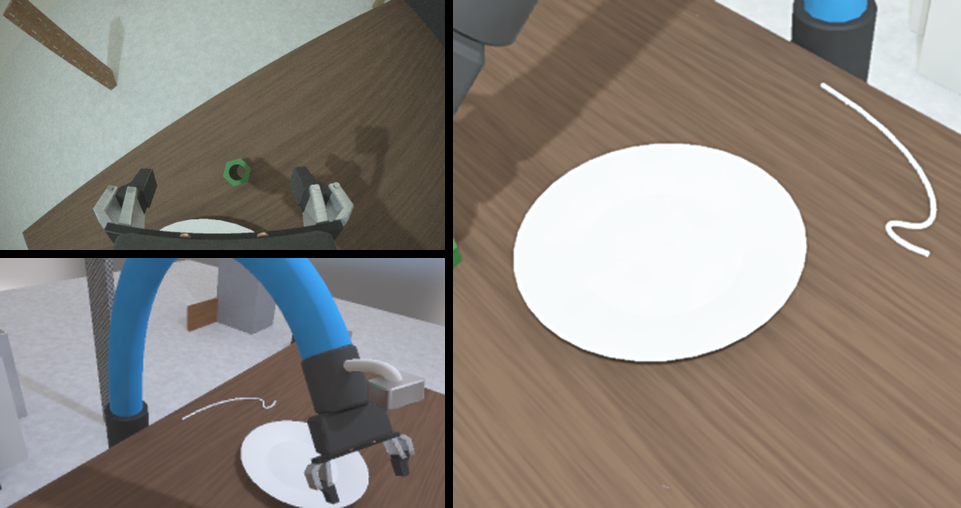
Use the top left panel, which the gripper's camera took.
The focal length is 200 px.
Ignoring sideways offset, the nut is ahead of the fingertips along the gripper's axis by 90 mm.
The side offset from the fingertips to the nut works out to 6 mm to the right.
